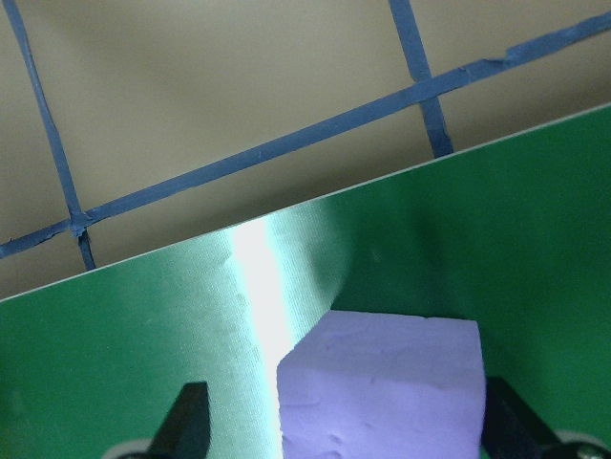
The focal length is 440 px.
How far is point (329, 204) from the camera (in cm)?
18.5
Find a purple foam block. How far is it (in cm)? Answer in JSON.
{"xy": [385, 386], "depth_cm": 12.9}
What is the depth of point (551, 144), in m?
0.159
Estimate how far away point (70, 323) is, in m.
0.233
